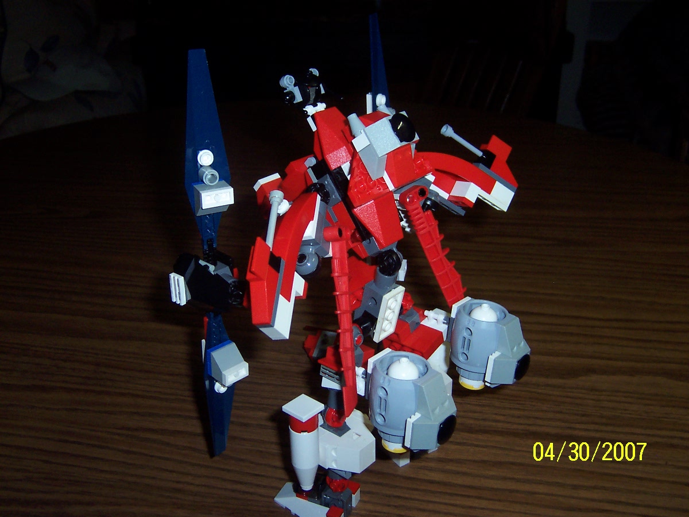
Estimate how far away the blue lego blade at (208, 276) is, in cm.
38.2
